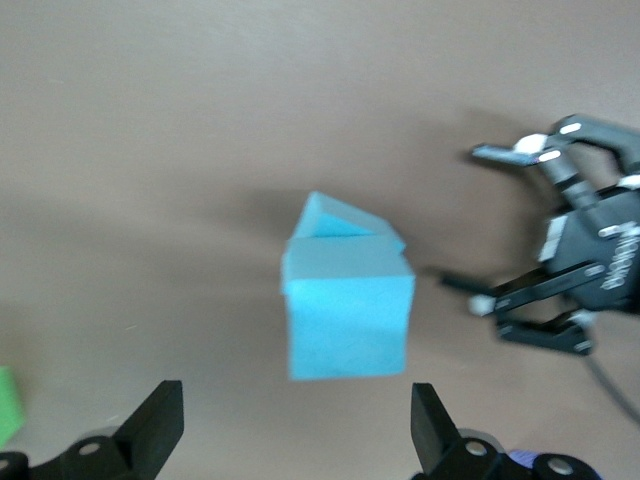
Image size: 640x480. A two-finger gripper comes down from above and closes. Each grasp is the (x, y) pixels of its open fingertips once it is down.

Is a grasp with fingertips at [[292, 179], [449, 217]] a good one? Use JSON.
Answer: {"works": false, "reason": "misses"}

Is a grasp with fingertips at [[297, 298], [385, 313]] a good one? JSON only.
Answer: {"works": false, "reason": "too_narrow"}

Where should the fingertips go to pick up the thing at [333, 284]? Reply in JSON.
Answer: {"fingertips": [[271, 323], [416, 270]]}

